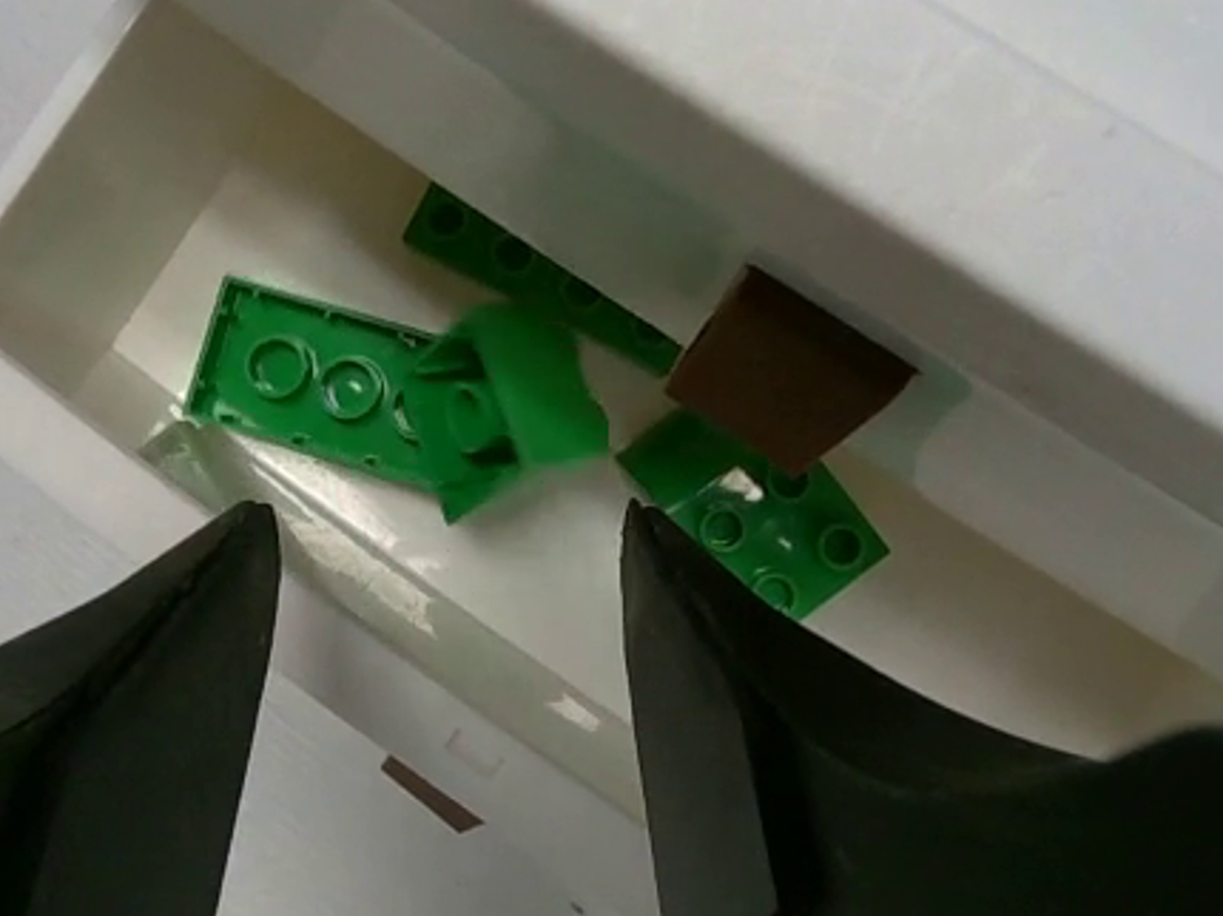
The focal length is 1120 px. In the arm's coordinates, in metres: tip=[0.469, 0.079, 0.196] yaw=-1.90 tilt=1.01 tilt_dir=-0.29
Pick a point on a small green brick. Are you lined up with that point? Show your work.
Small green brick: pixel (789, 533)
Going straight down, the gripper lands at: (488, 536)
Offset right in the image ≈ 0.061 m
Offset up in the image ≈ 0.002 m
Image right, in the arm's axes = (cos(yaw), sin(yaw)) = (cos(-1.90), sin(-1.90)) = (-0.323, -0.946)
Image up, in the arm's axes = (-sin(yaw), cos(yaw)) = (0.946, -0.323)
Move = offset right × image right + offset up × image up = 0.061 × (-0.323, -0.946) + 0.002 × (0.946, -0.323) = (-0.018, -0.058) m
Goal = tip + move = (0.469, 0.079) + (-0.018, -0.058) = (0.451, 0.021) m
Length of the move = √((-0.018)² + (-0.058)²) = 0.061 m
Lined up (within 0.02 m)? 0.061 ≥ 0.02, so no
